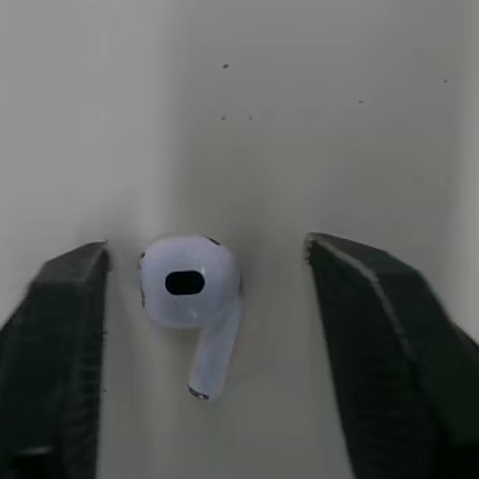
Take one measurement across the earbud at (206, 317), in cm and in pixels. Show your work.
Actual span ≈ 1.6 cm
Edge pixels: (149, 317), (241, 317)
Span in the image = 241 − 149 = 92 px
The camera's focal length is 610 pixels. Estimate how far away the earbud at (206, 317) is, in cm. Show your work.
Distance from the camera = focal length × actual span / span in the image = 610 × 1.6 / 92 = 10.6 cm
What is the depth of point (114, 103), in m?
0.10
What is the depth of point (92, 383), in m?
0.08
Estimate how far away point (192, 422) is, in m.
0.11
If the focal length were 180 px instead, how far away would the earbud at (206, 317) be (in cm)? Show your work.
Distance from the camera = focal length × actual span / span in the image = 180 × 1.6 / 92 = 3.1 cm
